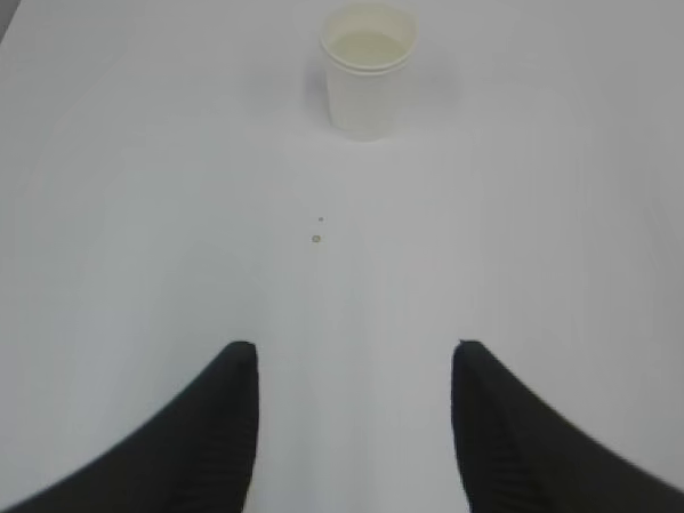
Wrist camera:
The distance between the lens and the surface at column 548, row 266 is 39.8 centimetres.
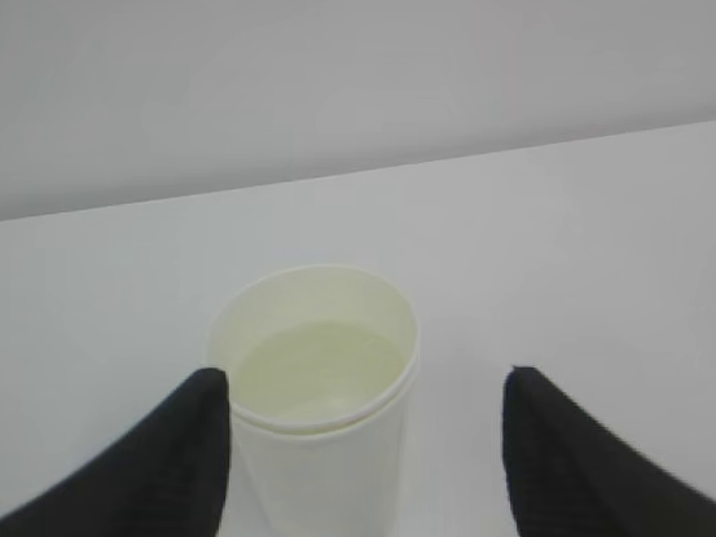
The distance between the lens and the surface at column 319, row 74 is 44.2 centimetres.
